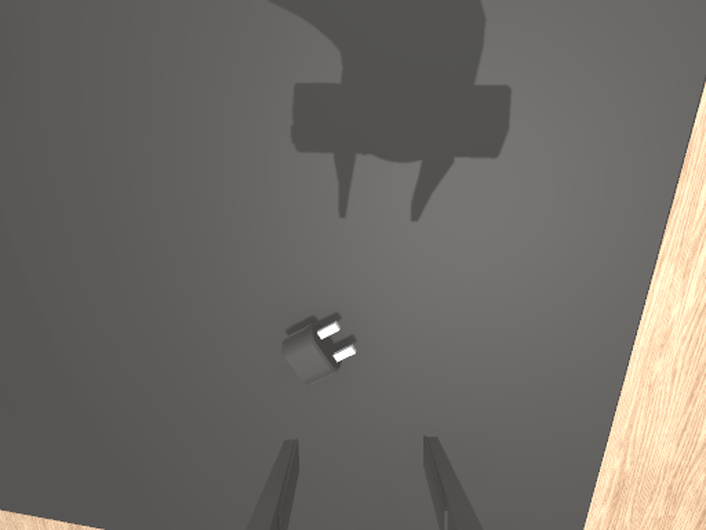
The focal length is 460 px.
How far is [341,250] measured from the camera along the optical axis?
0.335 meters

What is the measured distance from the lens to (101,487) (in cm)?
47.2

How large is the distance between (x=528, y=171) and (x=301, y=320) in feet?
0.642

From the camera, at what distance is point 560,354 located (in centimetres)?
33.4

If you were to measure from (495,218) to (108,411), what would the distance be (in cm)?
38.6

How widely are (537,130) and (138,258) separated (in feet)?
1.003

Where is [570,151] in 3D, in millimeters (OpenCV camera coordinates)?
(134, -70, 286)

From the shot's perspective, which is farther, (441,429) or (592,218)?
(441,429)

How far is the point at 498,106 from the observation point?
0.284 metres

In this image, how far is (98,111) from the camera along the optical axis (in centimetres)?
33.0

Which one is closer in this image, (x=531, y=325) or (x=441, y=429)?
(x=531, y=325)

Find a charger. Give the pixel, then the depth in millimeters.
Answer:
(315, 352), 339 millimeters

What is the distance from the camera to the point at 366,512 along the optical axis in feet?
1.379

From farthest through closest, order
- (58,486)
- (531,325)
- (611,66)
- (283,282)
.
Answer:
(58,486) > (283,282) > (531,325) > (611,66)

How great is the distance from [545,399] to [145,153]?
347 mm

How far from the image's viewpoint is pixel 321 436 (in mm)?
399

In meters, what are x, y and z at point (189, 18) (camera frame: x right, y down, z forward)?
(-0.105, -0.158, 0.298)

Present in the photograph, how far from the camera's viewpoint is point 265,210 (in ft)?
1.098
